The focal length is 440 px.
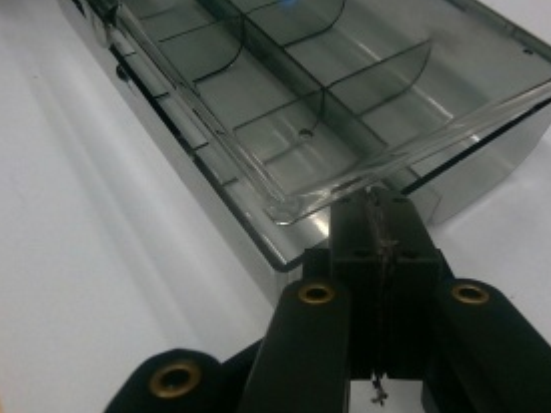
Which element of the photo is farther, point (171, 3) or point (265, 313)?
point (171, 3)

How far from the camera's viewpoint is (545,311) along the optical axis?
0.136 meters

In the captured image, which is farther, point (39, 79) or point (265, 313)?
point (39, 79)

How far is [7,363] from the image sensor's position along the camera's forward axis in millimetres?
133

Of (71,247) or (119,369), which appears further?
(71,247)

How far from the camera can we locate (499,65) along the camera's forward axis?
0.511 ft

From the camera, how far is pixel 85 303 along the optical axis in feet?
0.468

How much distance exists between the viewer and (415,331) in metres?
0.075

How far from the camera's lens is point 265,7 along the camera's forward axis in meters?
0.234

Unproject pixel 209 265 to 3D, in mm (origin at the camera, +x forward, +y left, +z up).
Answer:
(149, 22, -20)

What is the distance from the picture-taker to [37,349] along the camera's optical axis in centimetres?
13.5

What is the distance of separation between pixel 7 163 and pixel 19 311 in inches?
2.53

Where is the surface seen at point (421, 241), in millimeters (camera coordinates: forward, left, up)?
(77, -27, -6)

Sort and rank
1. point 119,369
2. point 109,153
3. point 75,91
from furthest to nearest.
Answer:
point 75,91
point 109,153
point 119,369

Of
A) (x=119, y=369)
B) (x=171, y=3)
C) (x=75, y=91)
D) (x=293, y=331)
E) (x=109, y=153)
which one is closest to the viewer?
(x=293, y=331)

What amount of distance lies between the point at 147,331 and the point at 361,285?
0.085 meters

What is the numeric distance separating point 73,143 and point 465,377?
171 mm

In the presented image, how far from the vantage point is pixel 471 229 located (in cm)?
15.5

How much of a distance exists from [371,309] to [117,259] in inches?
4.03

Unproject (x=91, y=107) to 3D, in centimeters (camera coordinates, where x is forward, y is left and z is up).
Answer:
(19.4, 7.8, 4.2)

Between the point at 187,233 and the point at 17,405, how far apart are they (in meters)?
0.067

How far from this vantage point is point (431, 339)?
0.072 meters

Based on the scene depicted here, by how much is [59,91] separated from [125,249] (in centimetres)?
9.0
